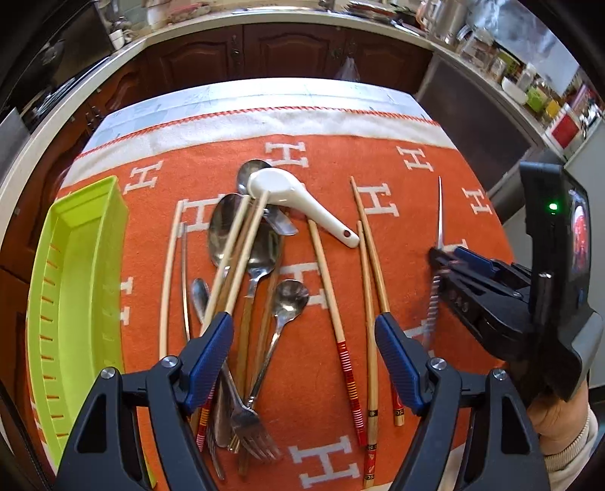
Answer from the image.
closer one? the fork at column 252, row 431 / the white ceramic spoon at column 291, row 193 fork
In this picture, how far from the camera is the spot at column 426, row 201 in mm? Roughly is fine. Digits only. 235
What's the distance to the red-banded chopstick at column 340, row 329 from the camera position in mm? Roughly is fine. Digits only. 167
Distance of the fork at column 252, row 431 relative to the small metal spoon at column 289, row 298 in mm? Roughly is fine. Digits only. 101
